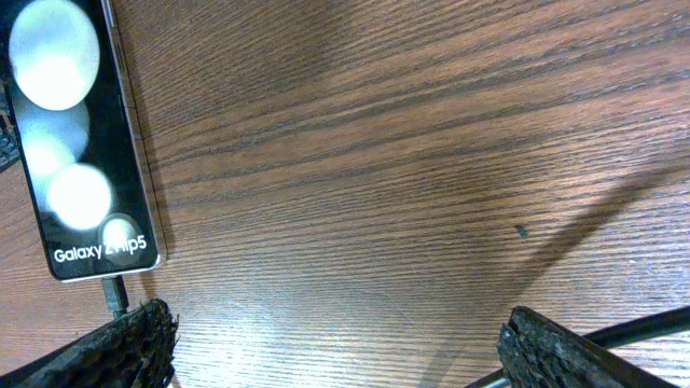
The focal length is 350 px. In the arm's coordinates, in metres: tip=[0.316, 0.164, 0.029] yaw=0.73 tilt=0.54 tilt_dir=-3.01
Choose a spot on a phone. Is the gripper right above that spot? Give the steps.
Phone: pixel (66, 79)
Where the gripper would land: (390, 273)
Gap right in the image ≈ -0.177 m
Gap up in the image ≈ 0.081 m
Image right, in the arm's axes = (cos(yaw), sin(yaw)) = (cos(0.73), sin(0.73)) = (0.745, 0.667)
Image up, in the arm's axes = (-sin(yaw), cos(yaw)) = (-0.667, 0.745)
Move = gap right * image right + gap up * image up = -0.177 * (0.745, 0.667) + 0.081 * (-0.667, 0.745) = (-0.186, -0.058) m
New position = tip + move = (0.316, 0.164) + (-0.186, -0.058) = (0.130, 0.106) m
Length of the move = sqrt((-0.186)^2 + (-0.058)^2) = 0.195 m
Lined up (within 0.02 m)? 0.195 >= 0.02, so no
